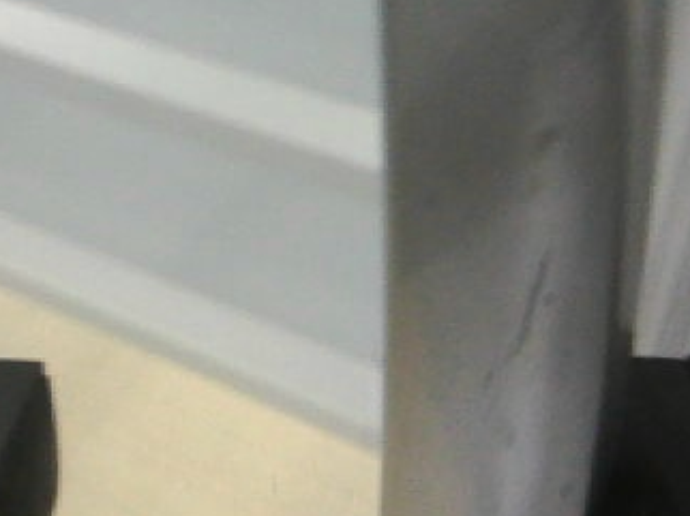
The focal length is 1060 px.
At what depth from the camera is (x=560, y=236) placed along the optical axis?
89mm

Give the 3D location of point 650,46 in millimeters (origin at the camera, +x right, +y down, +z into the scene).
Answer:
(25, -17, 87)

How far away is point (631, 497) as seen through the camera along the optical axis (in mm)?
104

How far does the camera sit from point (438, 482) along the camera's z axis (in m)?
0.105

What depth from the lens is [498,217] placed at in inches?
3.41

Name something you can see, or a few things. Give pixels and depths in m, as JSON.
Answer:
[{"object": "pull handle", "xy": [493, 317], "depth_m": 0.091}]

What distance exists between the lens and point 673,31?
0.817 ft

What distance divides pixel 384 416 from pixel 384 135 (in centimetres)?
3.5

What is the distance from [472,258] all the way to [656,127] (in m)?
0.021

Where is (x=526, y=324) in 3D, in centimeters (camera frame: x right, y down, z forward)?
(1.5, 0.6, 9.2)

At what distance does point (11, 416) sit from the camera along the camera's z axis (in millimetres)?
101

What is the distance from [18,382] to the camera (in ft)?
0.344

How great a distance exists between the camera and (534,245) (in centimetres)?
8.8

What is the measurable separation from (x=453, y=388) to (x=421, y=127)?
26mm

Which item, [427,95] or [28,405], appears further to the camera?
[28,405]

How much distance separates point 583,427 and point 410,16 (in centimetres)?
4.3

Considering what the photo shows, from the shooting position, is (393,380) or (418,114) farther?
(393,380)

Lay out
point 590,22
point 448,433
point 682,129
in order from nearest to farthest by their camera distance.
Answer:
point 590,22, point 448,433, point 682,129
